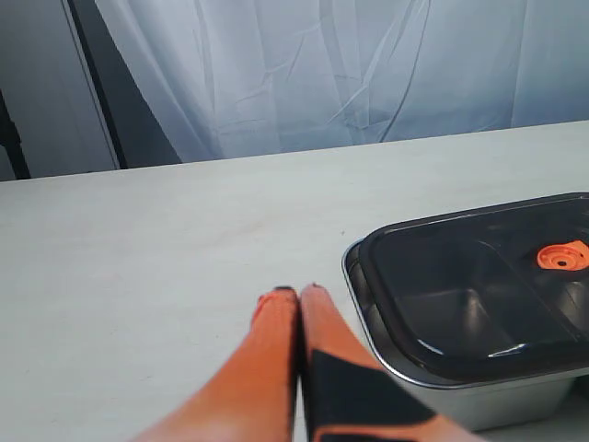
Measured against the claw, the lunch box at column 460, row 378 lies right.
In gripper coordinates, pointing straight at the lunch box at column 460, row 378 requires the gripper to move down.
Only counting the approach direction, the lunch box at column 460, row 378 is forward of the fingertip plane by 0.094 metres.
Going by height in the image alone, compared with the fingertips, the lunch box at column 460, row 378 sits lower.
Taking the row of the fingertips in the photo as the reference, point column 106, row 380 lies below it.
